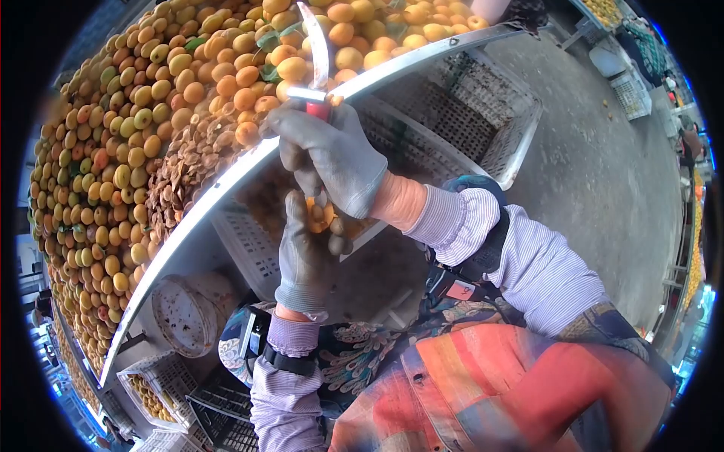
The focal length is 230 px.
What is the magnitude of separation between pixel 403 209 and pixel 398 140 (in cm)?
45.6

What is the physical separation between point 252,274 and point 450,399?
44.3 cm

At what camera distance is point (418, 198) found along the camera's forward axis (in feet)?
0.625

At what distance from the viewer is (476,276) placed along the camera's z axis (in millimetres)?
225

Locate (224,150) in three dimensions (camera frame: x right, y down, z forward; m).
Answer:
(-0.205, -0.117, 0.269)

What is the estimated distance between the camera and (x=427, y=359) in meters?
0.235

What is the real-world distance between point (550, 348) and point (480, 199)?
0.492 ft

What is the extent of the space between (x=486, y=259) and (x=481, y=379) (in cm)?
12.8

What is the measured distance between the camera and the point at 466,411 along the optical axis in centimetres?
15.4

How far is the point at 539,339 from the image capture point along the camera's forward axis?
0.472 ft

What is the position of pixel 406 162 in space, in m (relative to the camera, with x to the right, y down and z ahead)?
(0.118, -0.223, 0.701)

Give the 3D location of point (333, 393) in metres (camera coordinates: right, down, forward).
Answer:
(-0.056, 0.260, 0.306)

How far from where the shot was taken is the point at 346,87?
0.250m

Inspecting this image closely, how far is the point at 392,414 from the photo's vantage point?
0.649 feet

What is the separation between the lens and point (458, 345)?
23.5 centimetres

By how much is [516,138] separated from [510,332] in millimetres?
556

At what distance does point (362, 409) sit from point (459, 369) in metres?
0.127

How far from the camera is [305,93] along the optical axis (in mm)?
143
